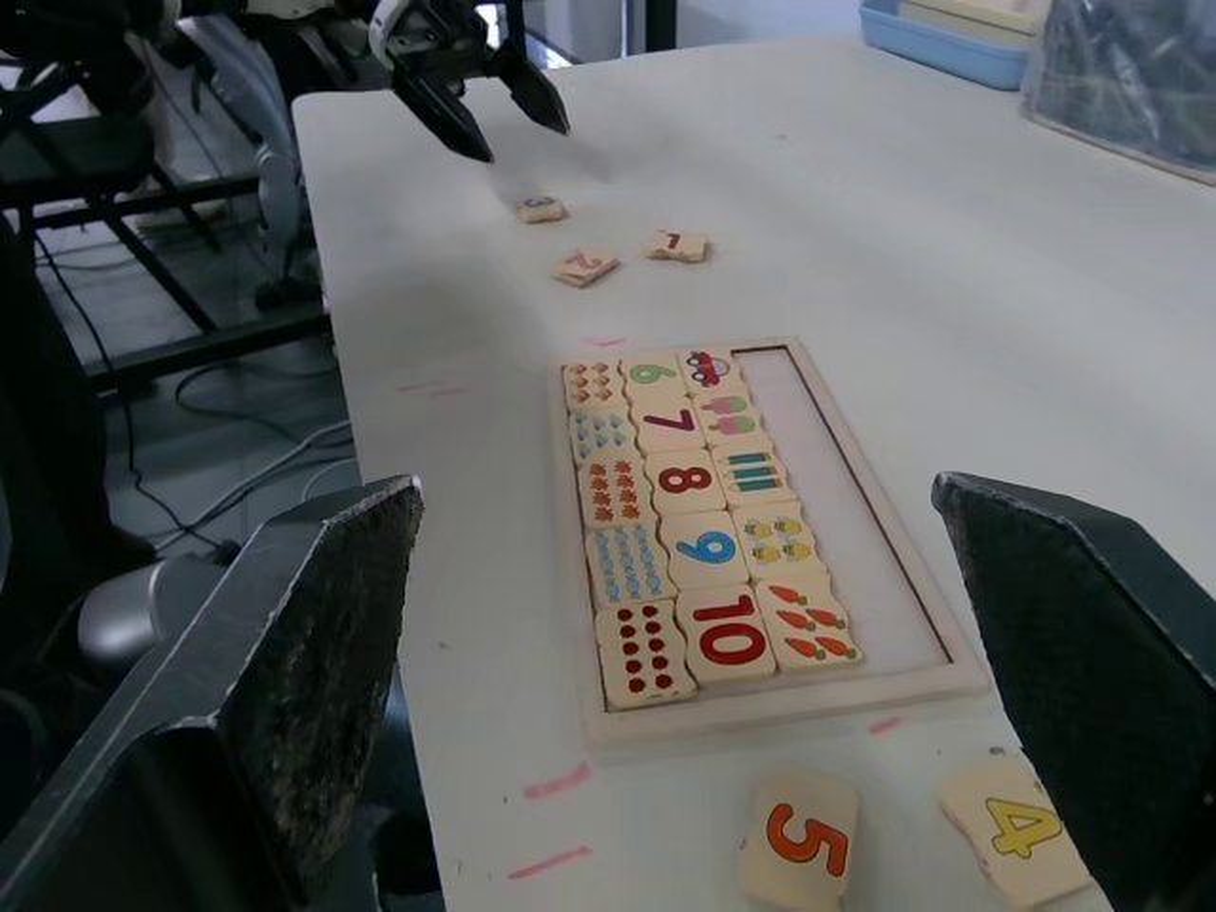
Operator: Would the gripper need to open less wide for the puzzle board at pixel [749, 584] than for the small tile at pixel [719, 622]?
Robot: no
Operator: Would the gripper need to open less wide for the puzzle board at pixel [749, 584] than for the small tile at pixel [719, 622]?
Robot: no
